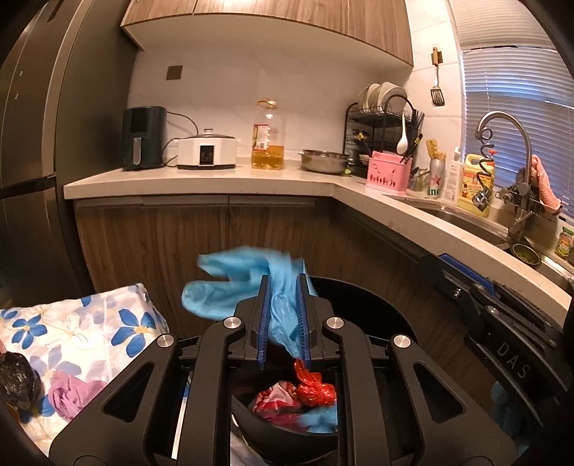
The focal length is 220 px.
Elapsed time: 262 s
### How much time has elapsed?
262 s

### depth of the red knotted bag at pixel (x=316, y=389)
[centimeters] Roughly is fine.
31

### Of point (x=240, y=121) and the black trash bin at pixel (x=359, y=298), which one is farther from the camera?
point (x=240, y=121)

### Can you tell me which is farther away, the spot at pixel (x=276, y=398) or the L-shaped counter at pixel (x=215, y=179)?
L-shaped counter

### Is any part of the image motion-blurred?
Yes, the light blue item

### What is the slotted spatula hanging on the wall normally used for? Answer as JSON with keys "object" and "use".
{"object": "slotted spatula", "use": "flipping and lifting food while cooking"}

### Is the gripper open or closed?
The gripper's fingers are slightly apart, so it is not fully closed.

